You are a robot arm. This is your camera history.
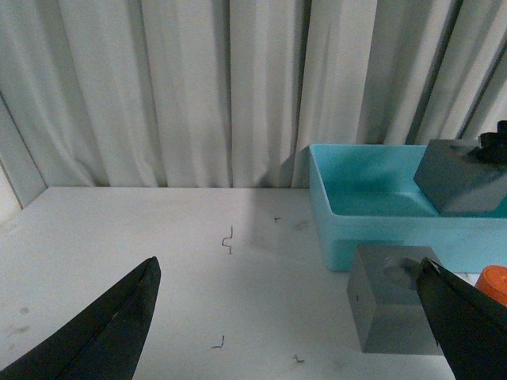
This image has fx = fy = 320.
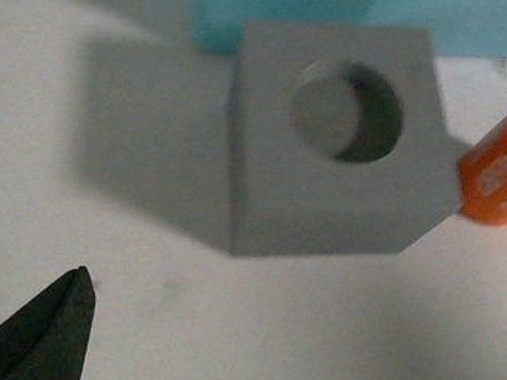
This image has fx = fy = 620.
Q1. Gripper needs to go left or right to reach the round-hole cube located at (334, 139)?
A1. right

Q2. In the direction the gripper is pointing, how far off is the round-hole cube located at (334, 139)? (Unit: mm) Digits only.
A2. 158

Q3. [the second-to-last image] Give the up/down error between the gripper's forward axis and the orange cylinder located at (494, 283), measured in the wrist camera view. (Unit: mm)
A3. 175 down

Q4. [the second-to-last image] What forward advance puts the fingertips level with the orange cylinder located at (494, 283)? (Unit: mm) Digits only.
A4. 159

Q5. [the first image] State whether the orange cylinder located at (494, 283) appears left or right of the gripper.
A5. right

